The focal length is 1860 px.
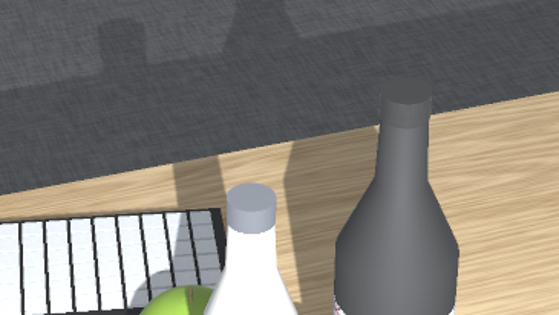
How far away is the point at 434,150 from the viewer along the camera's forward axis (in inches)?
62.29

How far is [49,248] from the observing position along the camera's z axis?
4.701 ft

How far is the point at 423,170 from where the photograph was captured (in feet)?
3.662

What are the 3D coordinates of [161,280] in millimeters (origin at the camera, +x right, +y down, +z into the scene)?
(-89, 93, 1402)

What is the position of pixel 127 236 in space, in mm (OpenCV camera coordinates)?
(-118, 62, 1447)

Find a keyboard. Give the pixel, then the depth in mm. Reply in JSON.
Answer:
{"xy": [5, 272], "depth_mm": 1406}

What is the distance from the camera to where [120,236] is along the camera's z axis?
144.7cm

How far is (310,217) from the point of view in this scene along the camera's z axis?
150.0 centimetres

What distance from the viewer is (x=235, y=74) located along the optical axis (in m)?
2.936

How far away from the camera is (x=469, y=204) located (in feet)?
4.985

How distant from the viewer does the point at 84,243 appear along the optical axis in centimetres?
143.8
